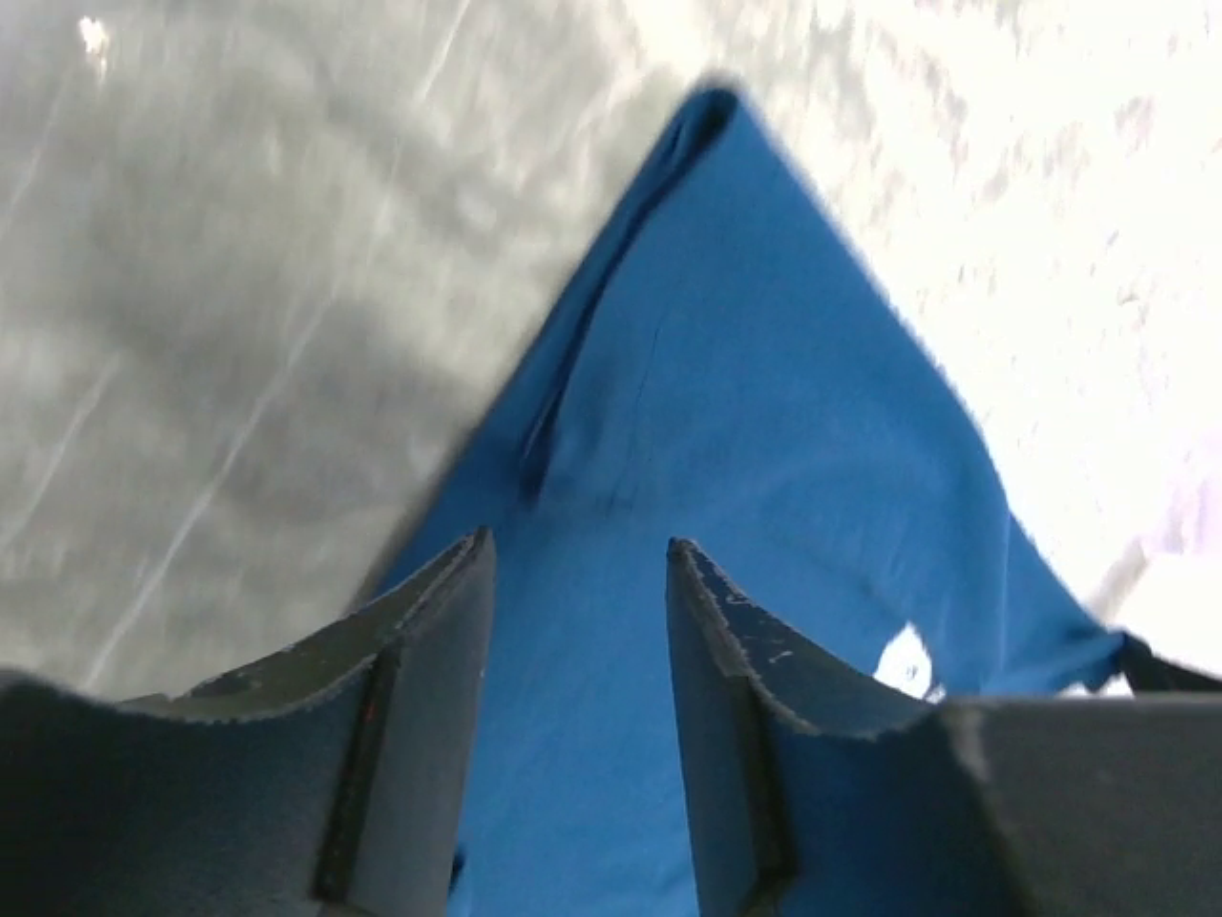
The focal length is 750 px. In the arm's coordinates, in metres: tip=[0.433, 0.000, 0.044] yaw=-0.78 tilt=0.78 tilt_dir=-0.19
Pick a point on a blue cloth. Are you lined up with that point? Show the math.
Blue cloth: at (718, 390)
Going straight down, the gripper lands at: (508, 499)
Gap right in the image ≈ 0.064 m
Gap up in the image ≈ 0.011 m
Image right, in the arm's axes = (cos(yaw), sin(yaw)) = (cos(-0.78), sin(-0.78)) = (0.711, -0.703)
Image up, in the arm's axes = (-sin(yaw), cos(yaw)) = (0.703, 0.711)
Move = gap right × image right + gap up × image up = 0.064 × (0.711, -0.703) + 0.011 × (0.703, 0.711) = (0.053, -0.037) m
Goal = tip + move = (0.433, 0.000) + (0.053, -0.037) = (0.486, -0.037) m
Length of the move = √(0.053² + (-0.037)²) = 0.065 m
Lined up (within 0.02 m)? 0.065 ≥ 0.02, so no
